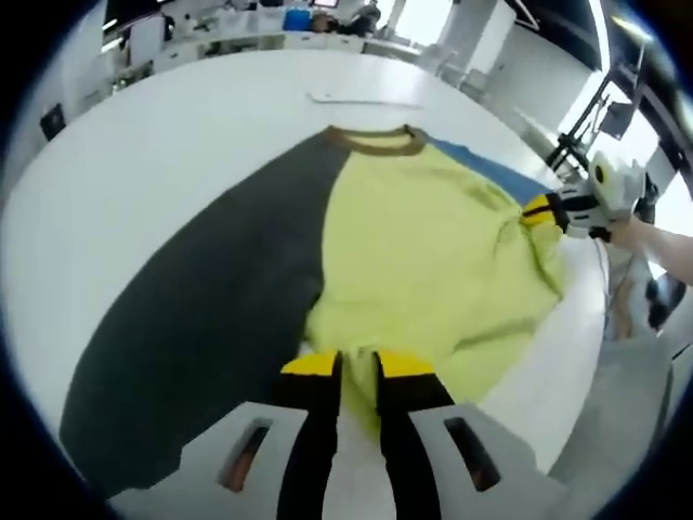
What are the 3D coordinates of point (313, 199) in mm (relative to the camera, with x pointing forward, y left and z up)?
(182, 34, 44)

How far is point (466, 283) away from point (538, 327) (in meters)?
0.11

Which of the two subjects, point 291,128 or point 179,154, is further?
point 291,128

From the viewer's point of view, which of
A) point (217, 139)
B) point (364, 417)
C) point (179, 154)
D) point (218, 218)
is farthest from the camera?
point (217, 139)

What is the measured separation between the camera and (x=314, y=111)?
0.28 meters

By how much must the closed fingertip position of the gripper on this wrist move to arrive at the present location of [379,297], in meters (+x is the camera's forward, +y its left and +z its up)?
(0.024, -0.018, 0.022)

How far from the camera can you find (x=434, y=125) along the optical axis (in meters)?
0.36

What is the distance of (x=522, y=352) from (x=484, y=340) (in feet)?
0.17

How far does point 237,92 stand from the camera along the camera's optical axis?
285mm

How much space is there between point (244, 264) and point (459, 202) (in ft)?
0.72

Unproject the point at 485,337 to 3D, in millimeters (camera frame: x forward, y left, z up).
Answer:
(150, -101, -65)

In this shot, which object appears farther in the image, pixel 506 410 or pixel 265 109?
pixel 265 109

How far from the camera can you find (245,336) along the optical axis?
115 mm

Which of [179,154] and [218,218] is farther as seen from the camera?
[179,154]

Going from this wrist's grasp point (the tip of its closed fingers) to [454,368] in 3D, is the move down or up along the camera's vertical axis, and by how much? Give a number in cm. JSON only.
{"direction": "down", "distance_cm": 2.7}

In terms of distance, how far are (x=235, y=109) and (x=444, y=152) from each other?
0.31 m

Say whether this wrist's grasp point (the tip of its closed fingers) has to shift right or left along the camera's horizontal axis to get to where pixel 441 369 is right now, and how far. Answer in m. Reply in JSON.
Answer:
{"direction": "right", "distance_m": 0.059}

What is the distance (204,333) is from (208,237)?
0.226 ft

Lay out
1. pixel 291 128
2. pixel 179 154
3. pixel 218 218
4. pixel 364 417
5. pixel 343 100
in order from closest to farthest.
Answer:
pixel 364 417 < pixel 218 218 < pixel 179 154 < pixel 291 128 < pixel 343 100

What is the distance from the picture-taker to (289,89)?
31.7cm

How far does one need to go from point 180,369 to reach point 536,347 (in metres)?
0.29

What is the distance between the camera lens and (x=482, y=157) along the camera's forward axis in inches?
13.04

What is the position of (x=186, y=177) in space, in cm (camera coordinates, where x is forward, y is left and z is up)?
(16.7, 16.2, 7.4)

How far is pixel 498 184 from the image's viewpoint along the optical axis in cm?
29.1

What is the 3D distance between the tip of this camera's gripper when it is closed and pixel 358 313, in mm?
20

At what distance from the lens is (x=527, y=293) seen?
0.19 metres

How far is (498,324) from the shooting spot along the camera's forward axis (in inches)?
6.28
